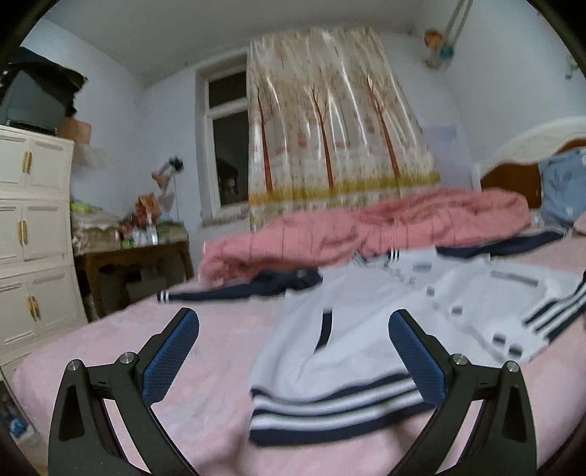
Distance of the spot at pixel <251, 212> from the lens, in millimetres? 1460 mm
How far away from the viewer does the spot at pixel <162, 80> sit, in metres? 1.641 m
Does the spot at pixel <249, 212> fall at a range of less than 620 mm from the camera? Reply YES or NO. NO
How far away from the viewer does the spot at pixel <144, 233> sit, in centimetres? 125.6 cm
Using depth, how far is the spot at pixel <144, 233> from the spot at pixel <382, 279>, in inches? 55.4 in
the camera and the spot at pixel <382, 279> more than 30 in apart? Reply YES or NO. NO
